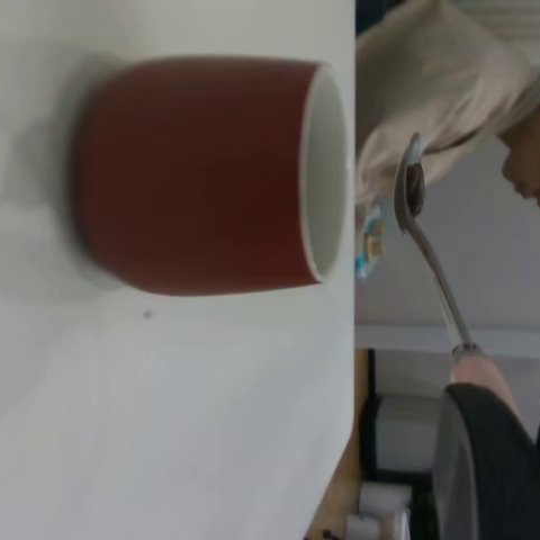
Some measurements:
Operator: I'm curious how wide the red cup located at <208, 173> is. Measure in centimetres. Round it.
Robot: 11 centimetres
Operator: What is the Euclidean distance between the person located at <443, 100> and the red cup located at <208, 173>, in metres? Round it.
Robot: 0.81 metres
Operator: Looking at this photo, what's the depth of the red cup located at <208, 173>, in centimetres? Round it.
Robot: 22 centimetres
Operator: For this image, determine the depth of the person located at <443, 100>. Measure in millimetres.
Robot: 953 millimetres
